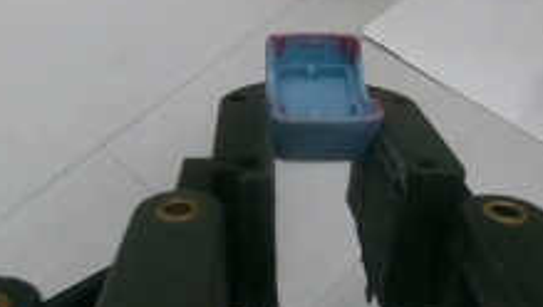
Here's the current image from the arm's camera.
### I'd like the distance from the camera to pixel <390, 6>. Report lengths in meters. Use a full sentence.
Measured from the camera, pixel <390, 6> is 0.224 meters away.

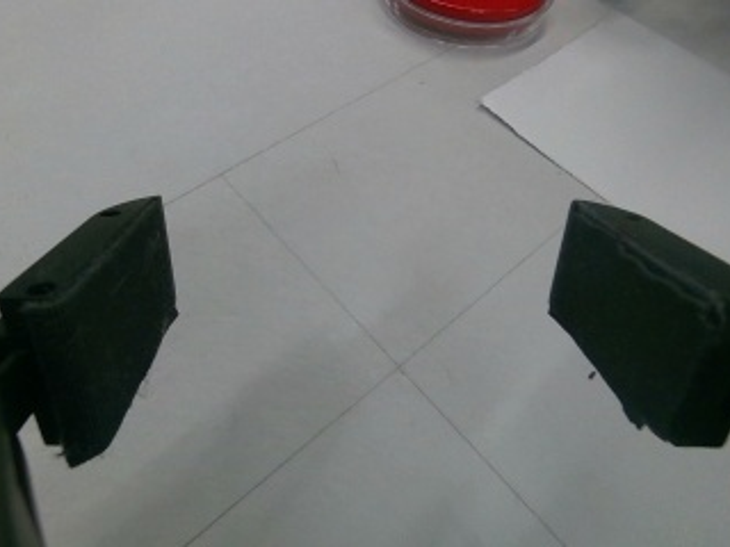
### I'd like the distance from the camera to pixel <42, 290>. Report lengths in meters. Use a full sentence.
Measured from the camera, pixel <42, 290> is 0.066 meters away.

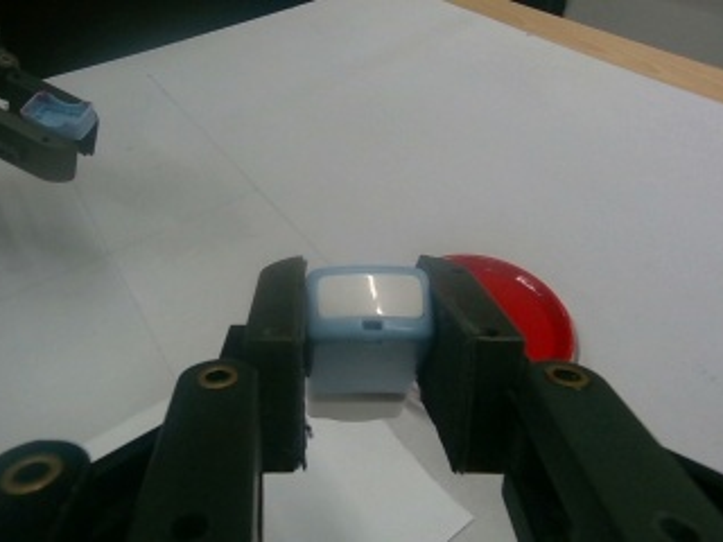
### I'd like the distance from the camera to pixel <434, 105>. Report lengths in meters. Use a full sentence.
Measured from the camera, pixel <434, 105> is 0.358 meters away.

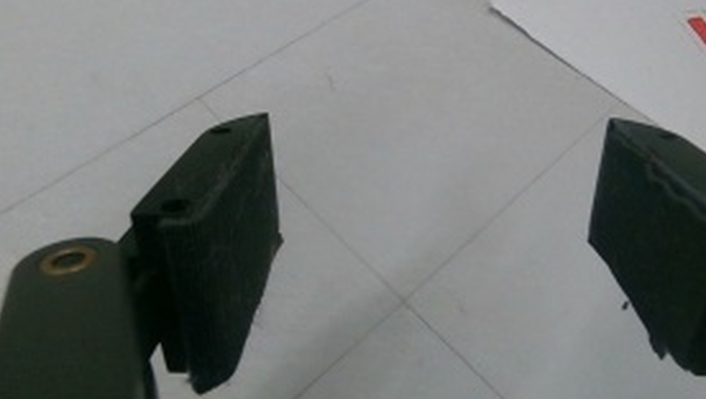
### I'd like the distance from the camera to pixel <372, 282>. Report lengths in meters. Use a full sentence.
Measured from the camera, pixel <372, 282> is 0.144 meters away.

